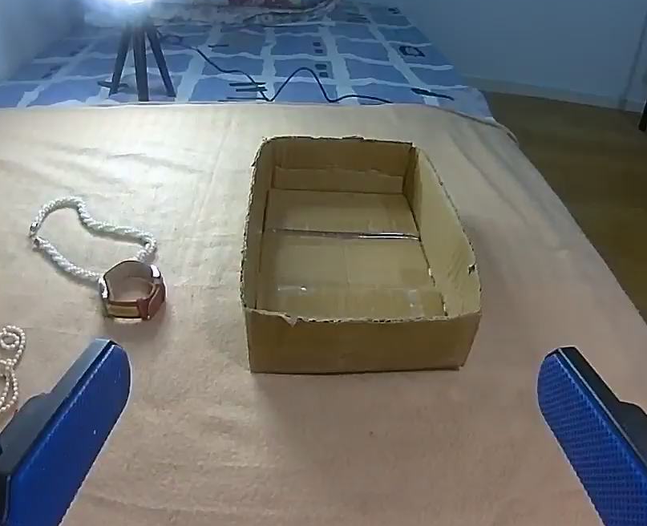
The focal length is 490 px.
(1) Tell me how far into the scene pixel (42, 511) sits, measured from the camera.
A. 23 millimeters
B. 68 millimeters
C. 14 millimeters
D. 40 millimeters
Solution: B
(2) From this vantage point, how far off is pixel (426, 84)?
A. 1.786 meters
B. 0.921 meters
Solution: B
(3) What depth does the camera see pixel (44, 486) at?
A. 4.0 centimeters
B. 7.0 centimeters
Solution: B
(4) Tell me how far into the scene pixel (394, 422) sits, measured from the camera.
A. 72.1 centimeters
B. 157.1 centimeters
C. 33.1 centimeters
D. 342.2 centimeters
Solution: C
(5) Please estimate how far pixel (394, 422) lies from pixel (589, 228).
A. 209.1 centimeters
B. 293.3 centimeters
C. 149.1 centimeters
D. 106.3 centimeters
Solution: D
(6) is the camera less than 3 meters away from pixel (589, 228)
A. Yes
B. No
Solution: A
